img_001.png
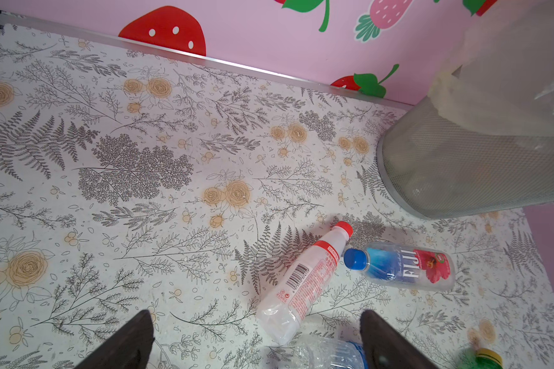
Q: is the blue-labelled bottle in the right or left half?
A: right
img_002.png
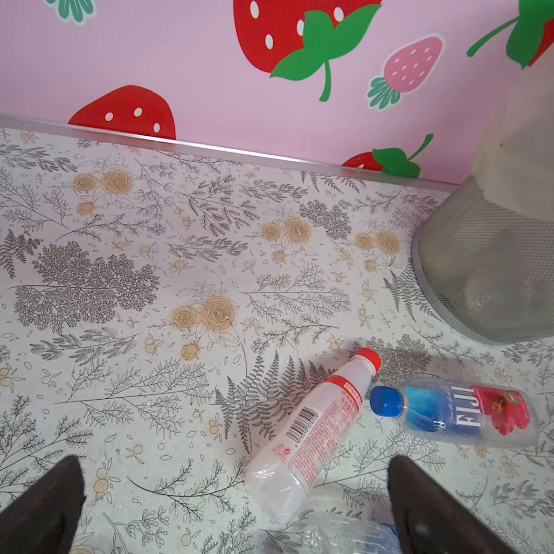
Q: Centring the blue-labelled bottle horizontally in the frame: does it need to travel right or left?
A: left
